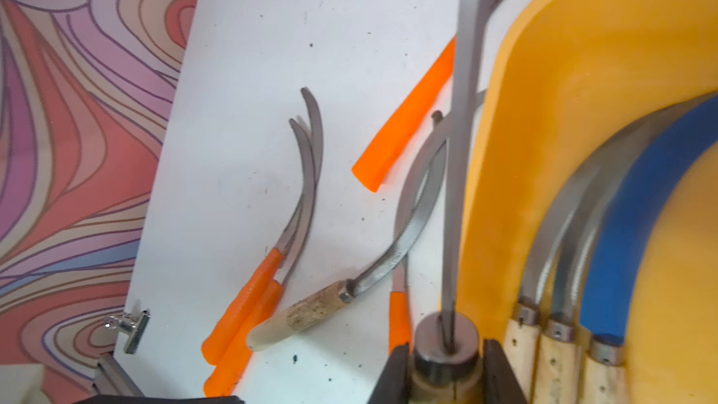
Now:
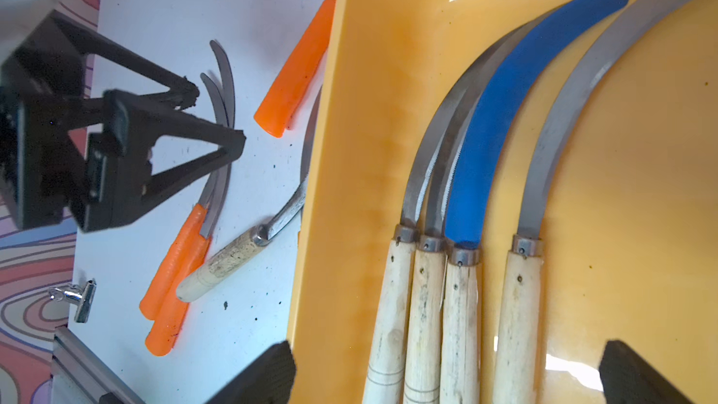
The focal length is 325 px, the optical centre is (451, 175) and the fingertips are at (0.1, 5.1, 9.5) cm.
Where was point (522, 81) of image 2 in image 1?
[677, 164]
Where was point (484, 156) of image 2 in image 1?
[630, 243]
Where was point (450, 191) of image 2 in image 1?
[583, 274]
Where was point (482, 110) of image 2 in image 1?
[628, 193]
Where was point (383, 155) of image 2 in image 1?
[507, 228]
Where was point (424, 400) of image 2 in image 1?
out of view
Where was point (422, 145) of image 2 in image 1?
[546, 219]
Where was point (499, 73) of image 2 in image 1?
[647, 154]
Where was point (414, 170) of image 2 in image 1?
[535, 245]
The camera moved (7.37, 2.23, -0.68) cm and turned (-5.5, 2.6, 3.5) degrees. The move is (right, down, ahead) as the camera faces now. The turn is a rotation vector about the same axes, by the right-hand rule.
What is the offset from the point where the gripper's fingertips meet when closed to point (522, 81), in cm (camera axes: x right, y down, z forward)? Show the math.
Same point in image 1: (677, 164)
Lens distortion: small
Without the rotation = (677, 164) rotated by (5.5, -2.6, -3.5) degrees = (656, 120)
Disparity in x = 656 - 522 = 134 px
Pixels from centre = 656 - 451 = 205 px
Depth = (focal length * move right - pixels from centre * move ahead) / disparity = (325 * 7.37 - 205 * (-0.68)) / 134 = (2395.25 - (-139.4)) / 134 = 2534.65 / 134 = 18.9 cm
Right of the camera: about 4.2 cm
Down from the camera: about -5.2 cm
From the fingertips = (right, down, depth) - fingertips = (4.2, -5.2, 18.9) - (0.1, 5.1, 9.5) = (4.1, -10.3, 9.4) cm
Between the fingers? no
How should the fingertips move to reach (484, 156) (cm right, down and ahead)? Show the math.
Same point in image 1: (630, 243)
Lens distortion: small
Without the rotation = (630, 243) rotated by (5.5, -2.6, -3.5) degrees = (612, 200)
Disparity in x = 612 - 484 = 128 px
Pixels from centre = 612 - 451 = 161 px
Depth = (focal length * move right - pixels from centre * move ahead) / disparity = (325 * 7.37 - 161 * (-0.68)) / 128 = (2395.25 - (-109.48)) / 128 = 2504.73 / 128 = 19.6 cm
Right of the camera = (x - centre x) * depth / focal length = (484 - 451) * 19.6 / 325 = 2.0 cm
Down from the camera = (y - centre y) * depth / focal length = (156 - 175) * 19.6 / 325 = -1.1 cm
From the fingertips = (right, down, depth) - fingertips = (2.0, -1.1, 19.6) - (0.1, 5.1, 9.5) = (1.9, -6.2, 10.1) cm
Between the fingers? no
